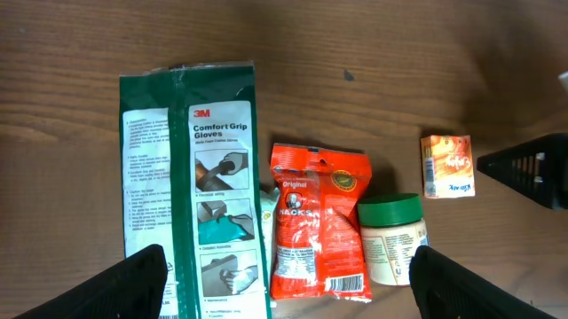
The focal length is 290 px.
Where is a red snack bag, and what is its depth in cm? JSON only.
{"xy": [316, 221], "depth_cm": 29.2}
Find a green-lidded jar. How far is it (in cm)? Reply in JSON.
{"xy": [390, 239], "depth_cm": 27.9}
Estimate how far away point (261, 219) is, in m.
0.28
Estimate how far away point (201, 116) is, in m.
0.28
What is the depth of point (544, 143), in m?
0.25
